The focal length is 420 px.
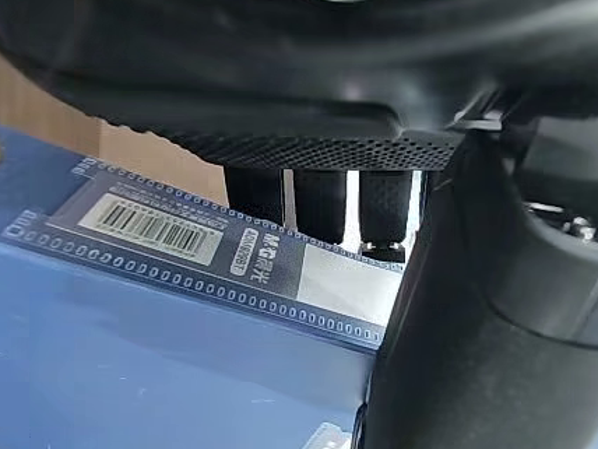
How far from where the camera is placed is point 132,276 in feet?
0.366

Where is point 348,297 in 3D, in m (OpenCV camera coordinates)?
(0.013, 0.019, 0.109)

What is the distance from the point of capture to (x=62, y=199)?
0.122 metres

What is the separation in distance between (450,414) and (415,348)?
12 millimetres

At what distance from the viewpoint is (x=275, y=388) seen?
109mm

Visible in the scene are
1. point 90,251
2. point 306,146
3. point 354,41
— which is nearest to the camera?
point 354,41

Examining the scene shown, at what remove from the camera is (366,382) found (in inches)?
3.77

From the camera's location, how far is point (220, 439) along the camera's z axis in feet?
0.405

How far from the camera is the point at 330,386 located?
10.2 cm

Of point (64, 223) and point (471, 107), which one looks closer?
point (471, 107)

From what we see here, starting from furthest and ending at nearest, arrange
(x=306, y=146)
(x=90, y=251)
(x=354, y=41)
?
(x=90, y=251) → (x=306, y=146) → (x=354, y=41)

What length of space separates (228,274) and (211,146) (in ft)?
0.115

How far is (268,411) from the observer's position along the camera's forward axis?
0.372 feet

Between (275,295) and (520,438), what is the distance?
2.50 inches

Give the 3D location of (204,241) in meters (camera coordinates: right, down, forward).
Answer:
(-0.025, 0.005, 0.120)

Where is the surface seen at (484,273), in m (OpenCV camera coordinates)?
(0.027, 0.007, 0.057)

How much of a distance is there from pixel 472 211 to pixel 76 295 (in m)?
0.099

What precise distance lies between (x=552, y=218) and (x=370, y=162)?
4.9 centimetres

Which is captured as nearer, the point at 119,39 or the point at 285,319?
the point at 119,39

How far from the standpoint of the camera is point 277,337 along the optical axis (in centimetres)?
10.3

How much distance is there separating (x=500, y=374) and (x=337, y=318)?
4.8 cm

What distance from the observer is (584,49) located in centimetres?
4.7
